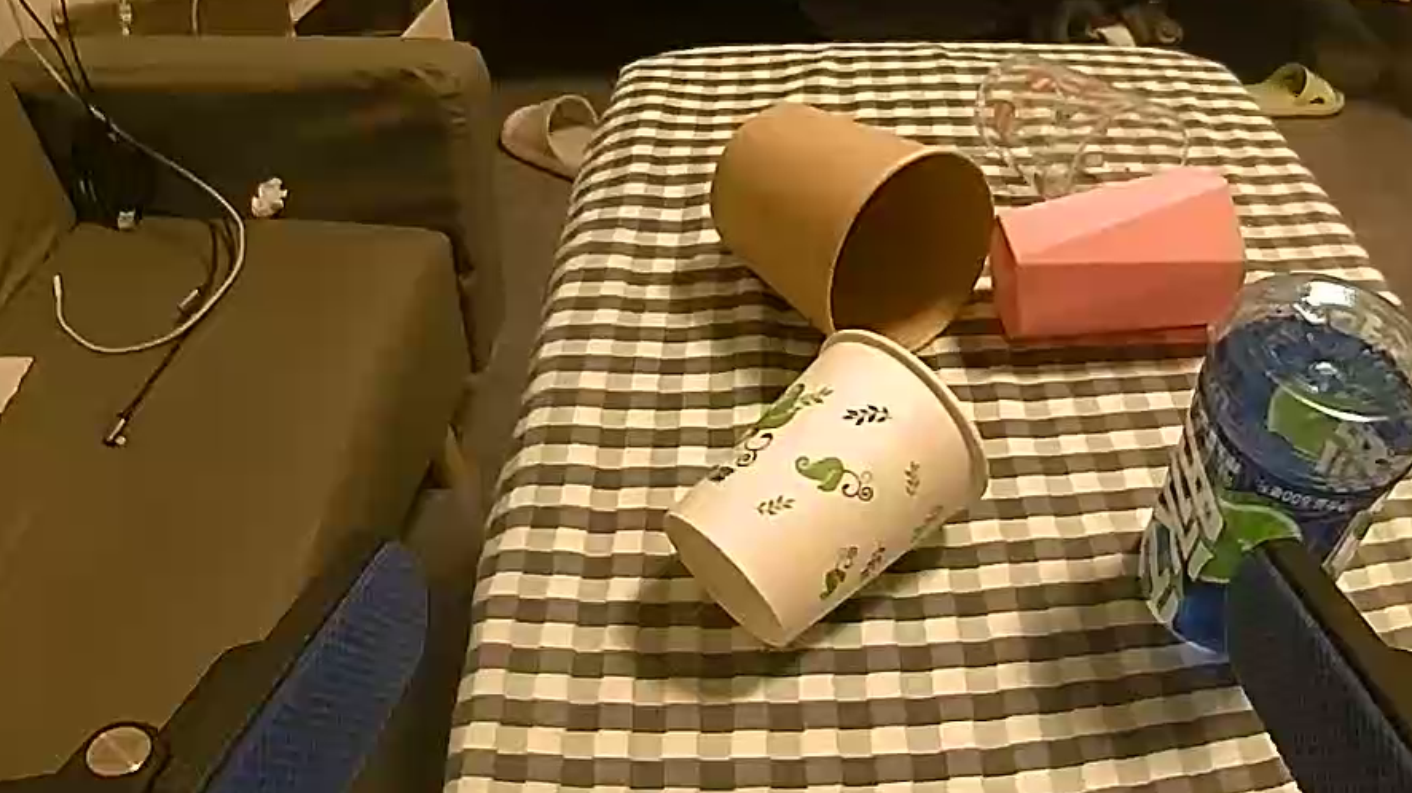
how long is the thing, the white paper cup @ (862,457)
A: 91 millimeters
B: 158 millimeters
A

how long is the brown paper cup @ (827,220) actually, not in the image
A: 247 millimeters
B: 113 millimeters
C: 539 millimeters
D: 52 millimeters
B

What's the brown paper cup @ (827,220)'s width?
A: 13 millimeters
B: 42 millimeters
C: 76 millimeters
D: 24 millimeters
C

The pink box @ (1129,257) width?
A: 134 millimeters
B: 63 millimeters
B

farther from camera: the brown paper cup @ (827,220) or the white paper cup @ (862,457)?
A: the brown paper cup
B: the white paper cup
A

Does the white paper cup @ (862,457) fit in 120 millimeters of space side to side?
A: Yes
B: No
A

